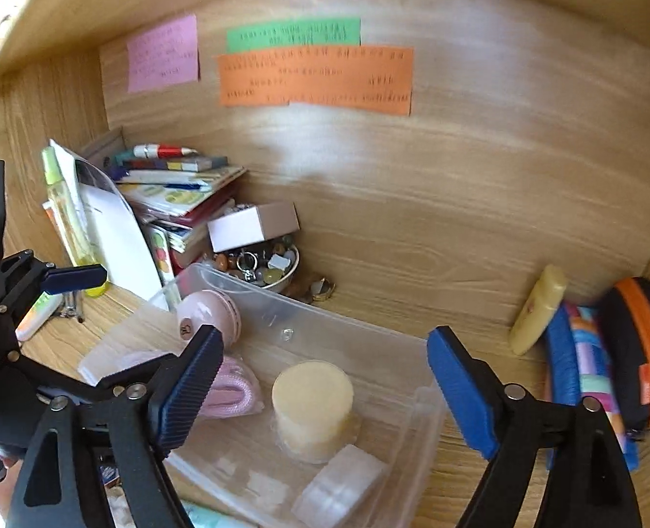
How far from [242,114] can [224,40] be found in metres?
0.092

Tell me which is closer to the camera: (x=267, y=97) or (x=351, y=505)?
(x=351, y=505)

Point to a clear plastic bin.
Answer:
[406,420]

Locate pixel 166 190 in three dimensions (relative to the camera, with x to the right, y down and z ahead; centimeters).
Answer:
(-16.8, -7.6, 27.8)

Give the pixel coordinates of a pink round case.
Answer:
[208, 313]

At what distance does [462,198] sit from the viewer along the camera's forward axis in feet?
0.860

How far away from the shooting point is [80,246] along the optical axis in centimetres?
30.5

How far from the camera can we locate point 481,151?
0.753 ft

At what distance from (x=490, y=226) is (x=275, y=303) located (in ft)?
0.720

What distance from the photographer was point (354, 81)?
0.236 metres

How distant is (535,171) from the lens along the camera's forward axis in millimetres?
217

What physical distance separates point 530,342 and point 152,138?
0.548m

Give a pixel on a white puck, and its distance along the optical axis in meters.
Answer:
(343, 488), 0.132 meters

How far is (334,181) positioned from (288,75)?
121 mm

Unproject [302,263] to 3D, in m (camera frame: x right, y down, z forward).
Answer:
(-0.028, -0.001, 0.373)

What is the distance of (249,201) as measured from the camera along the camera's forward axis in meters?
0.356

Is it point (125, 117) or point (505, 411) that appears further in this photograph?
point (125, 117)

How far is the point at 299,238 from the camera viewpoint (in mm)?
358

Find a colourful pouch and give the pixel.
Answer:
(586,367)

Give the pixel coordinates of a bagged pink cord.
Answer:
[232,391]

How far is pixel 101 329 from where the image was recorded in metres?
0.295

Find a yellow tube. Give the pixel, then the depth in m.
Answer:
(536, 309), 0.242 m
